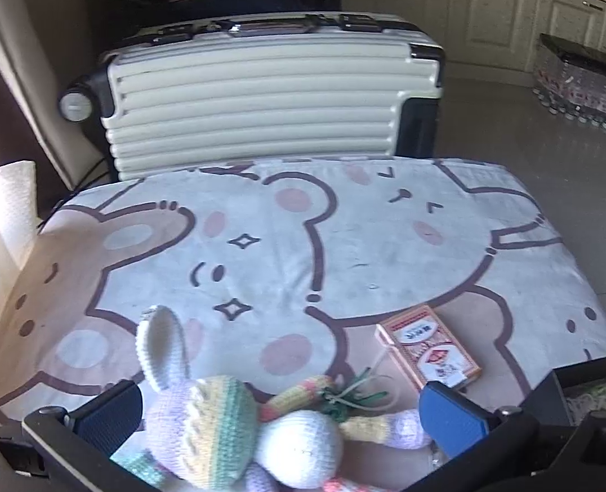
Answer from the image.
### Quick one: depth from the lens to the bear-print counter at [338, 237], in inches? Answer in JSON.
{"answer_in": 19.0}

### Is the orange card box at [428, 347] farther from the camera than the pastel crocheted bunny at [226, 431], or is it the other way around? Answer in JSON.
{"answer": "orange card box"}

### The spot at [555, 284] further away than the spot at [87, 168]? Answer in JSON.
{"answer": false}

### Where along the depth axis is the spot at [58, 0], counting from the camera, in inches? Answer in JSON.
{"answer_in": 18.1}

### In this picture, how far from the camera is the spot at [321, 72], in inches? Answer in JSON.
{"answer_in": 20.0}

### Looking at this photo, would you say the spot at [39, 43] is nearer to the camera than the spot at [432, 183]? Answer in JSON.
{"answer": true}

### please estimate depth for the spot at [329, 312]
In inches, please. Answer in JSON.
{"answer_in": 16.0}

